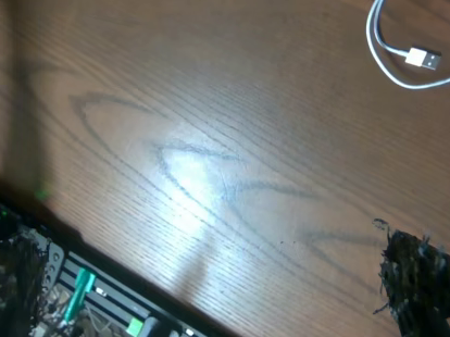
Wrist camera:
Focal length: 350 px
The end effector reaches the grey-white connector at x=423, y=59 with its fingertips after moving 19.4 centimeters to the right, 0.6 centimeters up and 24.5 centimeters forward.
